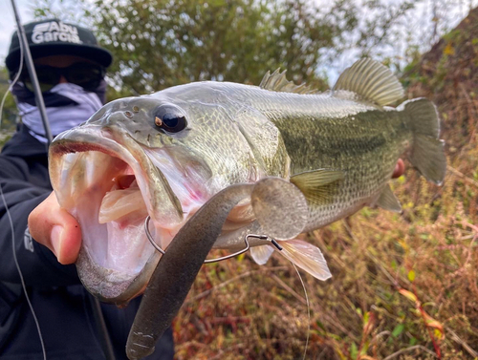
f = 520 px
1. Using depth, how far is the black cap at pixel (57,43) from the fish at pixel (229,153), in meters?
~0.50 m
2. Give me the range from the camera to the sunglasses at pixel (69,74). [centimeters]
~91 cm
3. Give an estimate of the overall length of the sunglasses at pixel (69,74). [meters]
~0.15 m
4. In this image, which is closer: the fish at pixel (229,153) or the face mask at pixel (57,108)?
The fish
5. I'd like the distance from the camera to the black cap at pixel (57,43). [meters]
~0.87 m
